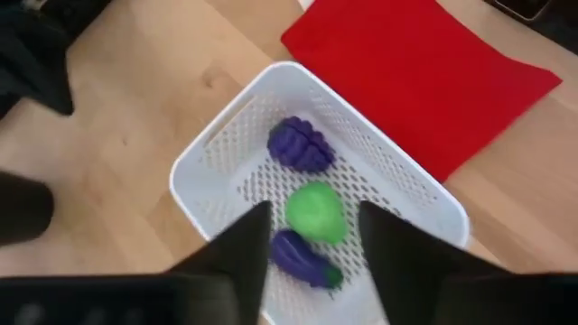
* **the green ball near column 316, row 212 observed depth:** 24 cm
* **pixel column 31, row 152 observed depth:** 37 cm
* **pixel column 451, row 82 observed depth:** 26 cm
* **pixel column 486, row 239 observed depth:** 24 cm
